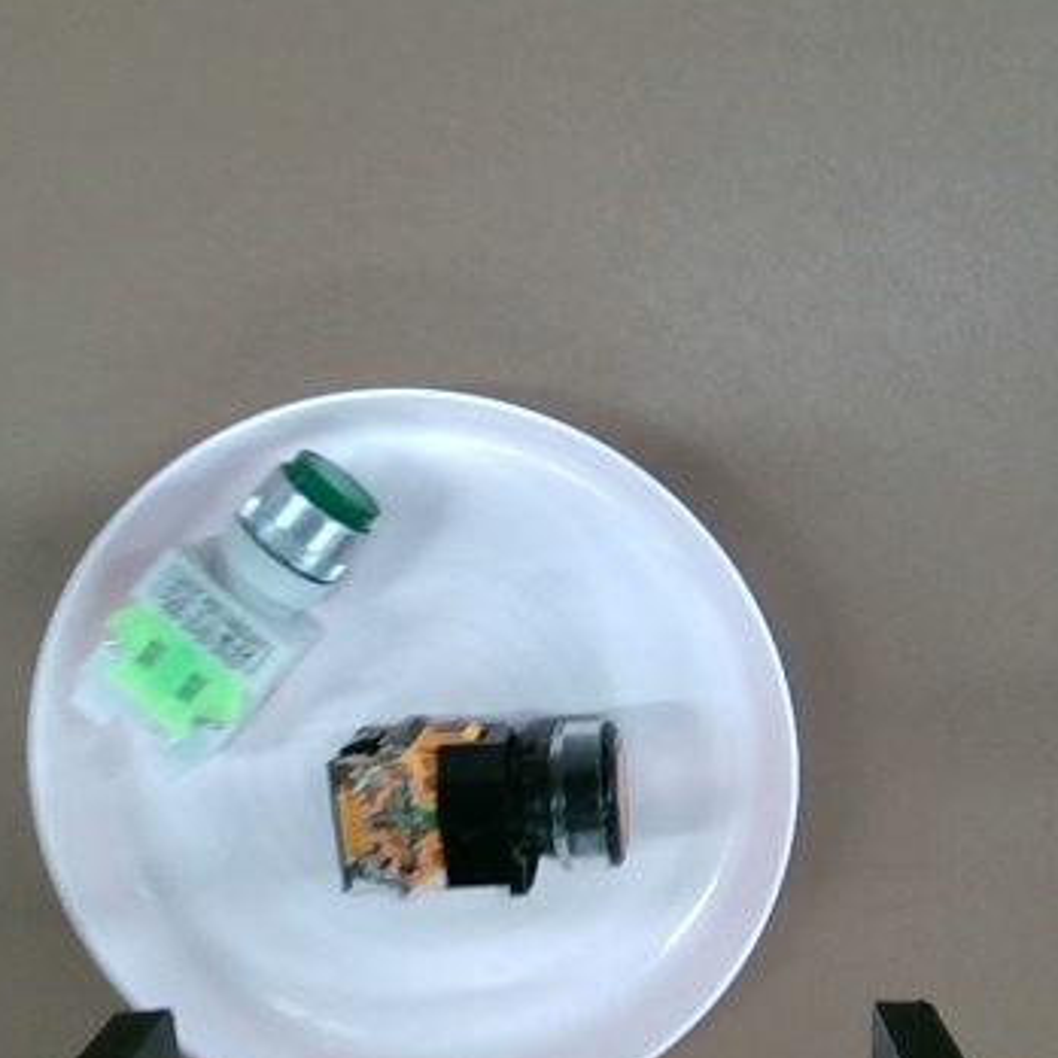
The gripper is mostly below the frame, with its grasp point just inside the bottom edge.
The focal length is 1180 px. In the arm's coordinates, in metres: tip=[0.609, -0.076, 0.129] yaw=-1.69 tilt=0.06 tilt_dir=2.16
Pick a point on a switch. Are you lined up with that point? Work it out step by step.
Switch: at (217, 624)
Going straight down, the gripper lands at: (572, 785)
Offset right in the image: about -0.080 m
Offset up in the image: about 0.038 m
Image right, in the arm's axes = (cos(yaw), sin(yaw)) = (cos(-1.69), sin(-1.69)) = (-0.119, -0.993)
Image up, in the arm's axes = (-sin(yaw), cos(yaw)) = (0.993, -0.119)
Move = offset right * image right + offset up * image up = -0.080 * (-0.119, -0.993) + 0.038 * (0.993, -0.119) = (0.047, 0.075) m
Goal = tip + move = (0.609, -0.076) + (0.047, 0.075) = (0.656, -0.001) m
Distance to move = sqrt(0.047^2 + 0.075^2) = 0.089 m
Lined up (within 0.02 m)? 0.089 >= 0.02, so no
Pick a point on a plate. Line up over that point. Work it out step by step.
Plate: at (533, 1053)
Going straight down, the gripper lands at: (572, 785)
Offset right in the image: about -0.013 m
Offset up in the image: about -0.079 m
Image right, in the arm's axes = (cos(yaw), sin(yaw)) = (cos(-1.69), sin(-1.69)) = (-0.119, -0.993)
Image up, in the arm's axes = (-sin(yaw), cos(yaw)) = (0.993, -0.119)
Move = offset right * image right + offset up * image up = -0.013 * (-0.119, -0.993) + (-0.079) * (0.993, -0.119) = (-0.077, 0.022) m
Goal = tip + move = (0.609, -0.076) + (-0.077, 0.022) = (0.532, -0.054) m
Distance to move = sqrt((-0.077)^2 + 0.022^2) = 0.080 m
Lined up already (within 0.02 m)? 0.080 >= 0.02, so no
